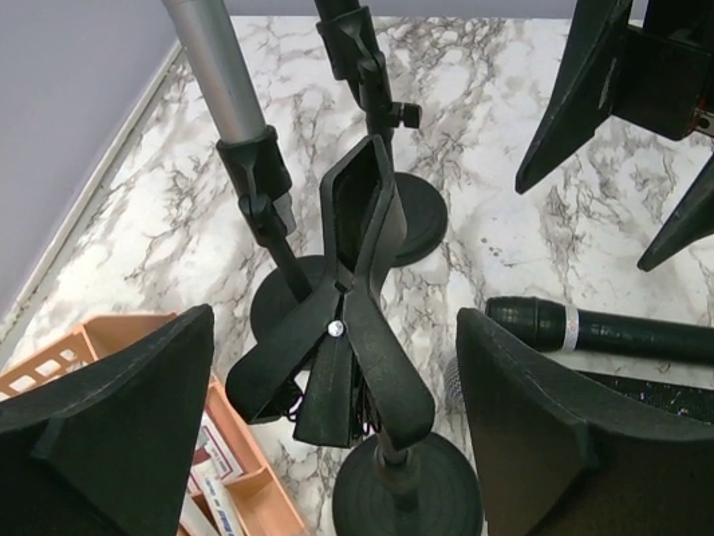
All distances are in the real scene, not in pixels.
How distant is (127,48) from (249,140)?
0.435 m

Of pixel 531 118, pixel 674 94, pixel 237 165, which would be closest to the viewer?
pixel 674 94

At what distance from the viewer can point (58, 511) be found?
0.073 meters

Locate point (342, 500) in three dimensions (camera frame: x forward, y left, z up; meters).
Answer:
(0.385, 0.011, -0.169)

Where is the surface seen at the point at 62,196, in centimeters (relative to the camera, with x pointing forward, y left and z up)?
(59.3, 33.6, 8.2)

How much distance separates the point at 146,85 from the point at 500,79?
468mm

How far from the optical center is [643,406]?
0.082m

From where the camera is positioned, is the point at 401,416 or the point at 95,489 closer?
the point at 95,489

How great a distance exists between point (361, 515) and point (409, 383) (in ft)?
0.930

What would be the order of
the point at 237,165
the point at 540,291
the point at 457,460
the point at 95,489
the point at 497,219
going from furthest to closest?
the point at 497,219, the point at 540,291, the point at 457,460, the point at 237,165, the point at 95,489

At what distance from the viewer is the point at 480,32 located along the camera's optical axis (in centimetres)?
68.7

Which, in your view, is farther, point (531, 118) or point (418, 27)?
point (418, 27)

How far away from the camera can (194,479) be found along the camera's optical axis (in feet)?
1.104

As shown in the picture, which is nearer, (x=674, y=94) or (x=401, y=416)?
(x=401, y=416)

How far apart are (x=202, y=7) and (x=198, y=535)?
0.318 meters

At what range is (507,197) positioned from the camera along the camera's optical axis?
0.534 m

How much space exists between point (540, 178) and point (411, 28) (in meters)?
0.529

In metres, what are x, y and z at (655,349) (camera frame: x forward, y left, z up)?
(0.406, -0.232, -0.063)

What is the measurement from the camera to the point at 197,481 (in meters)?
0.334

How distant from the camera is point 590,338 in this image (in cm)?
41.0

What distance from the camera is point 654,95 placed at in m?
0.253

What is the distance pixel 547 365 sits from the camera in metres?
0.100

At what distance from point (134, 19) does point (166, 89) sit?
94mm
